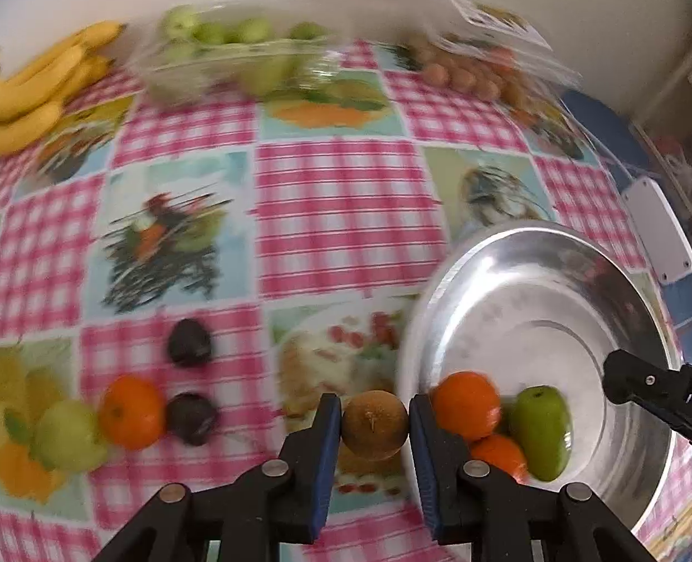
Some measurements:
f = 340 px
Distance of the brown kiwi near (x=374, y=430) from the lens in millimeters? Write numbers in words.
one hundred three millimetres

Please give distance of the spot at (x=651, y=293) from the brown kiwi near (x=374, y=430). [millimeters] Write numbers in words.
three hundred twenty-one millimetres

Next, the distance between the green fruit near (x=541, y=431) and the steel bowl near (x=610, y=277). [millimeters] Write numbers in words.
one hundred forty millimetres

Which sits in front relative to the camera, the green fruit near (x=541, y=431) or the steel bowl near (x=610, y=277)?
the green fruit

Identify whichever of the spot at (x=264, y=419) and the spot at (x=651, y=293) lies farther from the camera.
the spot at (x=651, y=293)

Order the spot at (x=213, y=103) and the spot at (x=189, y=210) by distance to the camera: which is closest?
the spot at (x=189, y=210)

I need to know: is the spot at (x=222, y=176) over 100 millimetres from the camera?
yes

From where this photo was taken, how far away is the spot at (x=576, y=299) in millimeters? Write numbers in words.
two hundred eleven millimetres

